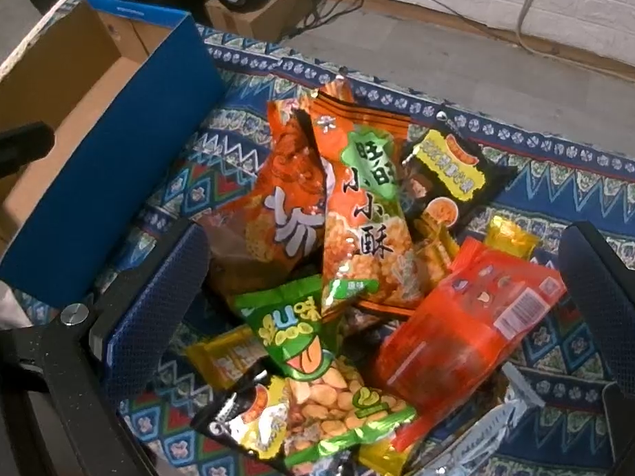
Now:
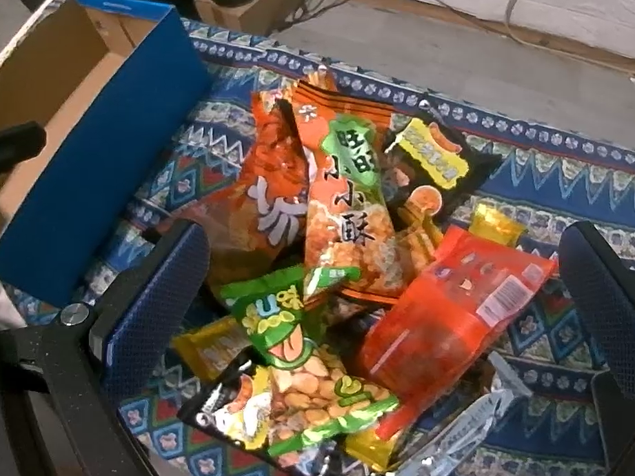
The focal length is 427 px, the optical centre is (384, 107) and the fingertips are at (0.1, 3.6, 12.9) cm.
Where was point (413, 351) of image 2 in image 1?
[430, 363]
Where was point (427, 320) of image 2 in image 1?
[444, 332]
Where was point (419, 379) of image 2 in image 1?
[436, 391]
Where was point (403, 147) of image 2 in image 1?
[420, 159]
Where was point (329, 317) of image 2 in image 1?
[345, 328]
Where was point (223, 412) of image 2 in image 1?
[236, 422]
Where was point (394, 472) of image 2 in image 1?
out of view
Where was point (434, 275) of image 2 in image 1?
[451, 287]
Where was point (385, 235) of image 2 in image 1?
[403, 247]
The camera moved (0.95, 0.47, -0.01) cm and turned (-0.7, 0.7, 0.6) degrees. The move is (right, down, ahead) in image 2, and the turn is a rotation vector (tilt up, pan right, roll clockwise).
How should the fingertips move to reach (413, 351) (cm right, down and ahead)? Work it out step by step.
Match in image 1: (430, 363)
Lens distortion: too large to triangulate
Depth: about 22.8 cm
Right of the camera: about 1.8 cm
Down from the camera: about 14.8 cm
Offset = (right, down, depth) - fingertips = (1.8, 14.8, 22.8) - (0.1, 3.6, 12.9) = (1.7, 11.2, 9.9) cm
Between the fingers? no
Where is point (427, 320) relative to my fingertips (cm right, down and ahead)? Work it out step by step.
Match in image 1: (444, 332)
Lens distortion: too large to triangulate
Depth: about 24.0 cm
Right of the camera: about 2.7 cm
Down from the camera: about 13.2 cm
Offset = (right, down, depth) - fingertips = (2.7, 13.2, 24.0) - (0.1, 3.6, 12.9) = (2.6, 9.6, 11.1) cm
Between the fingers? no
